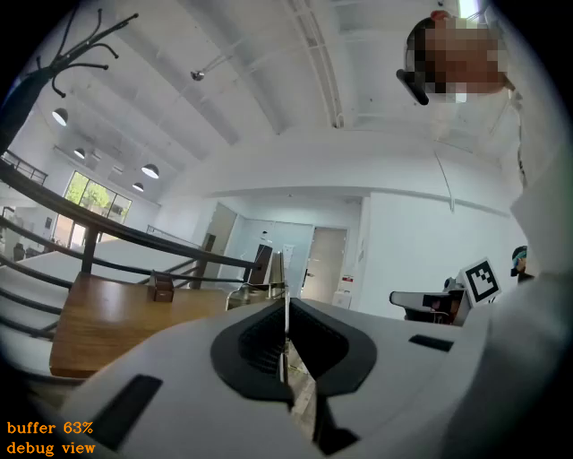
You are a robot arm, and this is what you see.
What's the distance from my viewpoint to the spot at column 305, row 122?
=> ~2.23 meters
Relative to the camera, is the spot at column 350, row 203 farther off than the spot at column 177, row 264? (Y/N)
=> Y
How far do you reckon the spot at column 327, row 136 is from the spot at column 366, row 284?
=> ~2.21 meters
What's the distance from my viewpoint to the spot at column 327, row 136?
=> ~1.91 meters
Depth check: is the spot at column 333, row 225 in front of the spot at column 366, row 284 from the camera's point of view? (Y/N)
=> N
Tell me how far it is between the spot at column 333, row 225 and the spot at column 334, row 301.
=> ~1.92 meters
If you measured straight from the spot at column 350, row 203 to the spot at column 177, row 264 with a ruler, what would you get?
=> ~4.11 meters
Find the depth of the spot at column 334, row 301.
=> ~2.20 meters
